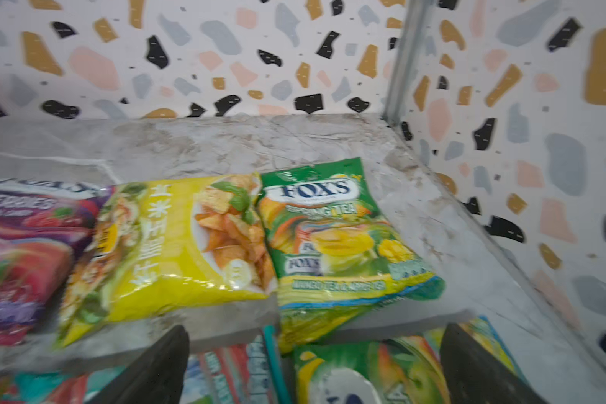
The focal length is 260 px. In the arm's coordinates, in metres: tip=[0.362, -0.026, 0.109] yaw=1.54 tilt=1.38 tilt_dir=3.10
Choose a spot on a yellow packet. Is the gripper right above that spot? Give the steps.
Yellow packet: pixel (177, 251)
Going straight down, the gripper lands at: (303, 401)
Gap right in the image ~ -0.092 m
Gap up in the image ~ 0.077 m
Image right, in the arm's axes = (cos(yaw), sin(yaw)) = (cos(1.54), sin(1.54)) = (0.031, 1.000)
Image up, in the arm's axes = (-sin(yaw), cos(yaw)) = (-1.000, 0.031)
Move = gap right * image right + gap up * image up = -0.092 * (0.031, 1.000) + 0.077 * (-1.000, 0.031) = (-0.080, -0.090) m
Target = tip + move = (0.362, -0.026) + (-0.080, -0.090) = (0.282, -0.116) m
Length of the move = sqrt((-0.080)**2 + (-0.090)**2) = 0.120 m
Lined up (within 0.02 m)? 0.120 >= 0.02, so no
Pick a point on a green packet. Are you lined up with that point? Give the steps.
Green packet: pixel (345, 264)
Going straight down, the gripper lands at: (303, 401)
Gap right in the image ~ 0.029 m
Gap up in the image ~ 0.076 m
Image right, in the arm's axes = (cos(yaw), sin(yaw)) = (cos(1.54), sin(1.54)) = (0.031, 1.000)
Image up, in the arm's axes = (-sin(yaw), cos(yaw)) = (-1.000, 0.031)
Move = gap right * image right + gap up * image up = 0.029 * (0.031, 1.000) + 0.076 * (-1.000, 0.031) = (-0.075, 0.031) m
Target = tip + move = (0.362, -0.026) + (-0.075, 0.031) = (0.287, 0.005) m
Length of the move = sqrt((-0.075)**2 + 0.031**2) = 0.081 m
Lined up (within 0.02 m)? 0.081 >= 0.02, so no
